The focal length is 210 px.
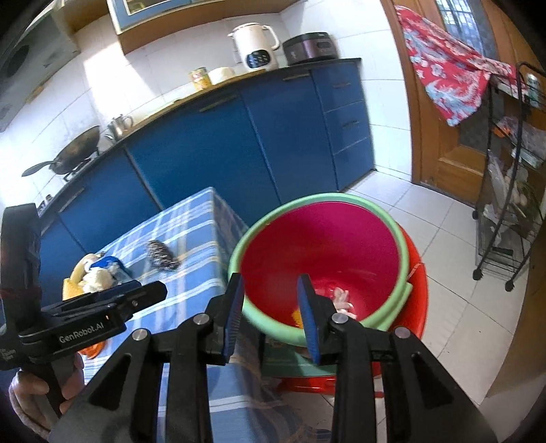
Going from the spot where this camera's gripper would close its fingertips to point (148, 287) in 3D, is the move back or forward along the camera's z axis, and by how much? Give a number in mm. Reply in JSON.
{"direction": "forward", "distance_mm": 21}

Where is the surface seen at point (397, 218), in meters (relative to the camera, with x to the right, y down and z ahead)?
(0.642, -0.035, 0.935)

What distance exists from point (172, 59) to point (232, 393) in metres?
1.407

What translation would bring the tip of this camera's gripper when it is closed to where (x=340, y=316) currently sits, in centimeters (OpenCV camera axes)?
(2.8, 0.2, -5.0)

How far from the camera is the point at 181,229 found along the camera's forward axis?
39.3cm

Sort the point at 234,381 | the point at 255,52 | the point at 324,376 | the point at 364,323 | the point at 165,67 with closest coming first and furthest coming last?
the point at 234,381, the point at 364,323, the point at 324,376, the point at 255,52, the point at 165,67

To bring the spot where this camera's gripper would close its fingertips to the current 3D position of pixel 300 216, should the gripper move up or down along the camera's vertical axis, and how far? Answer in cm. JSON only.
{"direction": "up", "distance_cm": 5.2}

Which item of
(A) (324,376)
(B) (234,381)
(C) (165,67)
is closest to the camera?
(B) (234,381)

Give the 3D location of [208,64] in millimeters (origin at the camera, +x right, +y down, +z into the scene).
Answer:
(-381, -971, 940)

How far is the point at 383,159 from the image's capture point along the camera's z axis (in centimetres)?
120.2

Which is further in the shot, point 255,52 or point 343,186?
point 343,186

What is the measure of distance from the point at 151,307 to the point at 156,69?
48.95 inches

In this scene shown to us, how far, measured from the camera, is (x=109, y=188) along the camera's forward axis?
571 millimetres

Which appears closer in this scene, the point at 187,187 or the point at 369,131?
the point at 187,187

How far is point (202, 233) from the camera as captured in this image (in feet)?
1.163

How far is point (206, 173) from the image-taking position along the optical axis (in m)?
0.755

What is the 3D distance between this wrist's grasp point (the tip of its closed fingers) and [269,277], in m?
0.257

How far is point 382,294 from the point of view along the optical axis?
315mm

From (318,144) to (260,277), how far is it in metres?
0.832

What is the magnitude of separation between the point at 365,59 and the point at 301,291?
1305 mm

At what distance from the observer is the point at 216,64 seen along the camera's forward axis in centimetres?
96.3

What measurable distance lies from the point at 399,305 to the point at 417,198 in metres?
1.063

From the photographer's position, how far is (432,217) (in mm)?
846

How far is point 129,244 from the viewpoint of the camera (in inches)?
17.09

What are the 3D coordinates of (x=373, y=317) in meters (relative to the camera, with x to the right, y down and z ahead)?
(0.107, 0.097, 0.187)

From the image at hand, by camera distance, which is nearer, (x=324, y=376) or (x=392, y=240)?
(x=392, y=240)

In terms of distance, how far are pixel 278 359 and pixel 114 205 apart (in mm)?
723
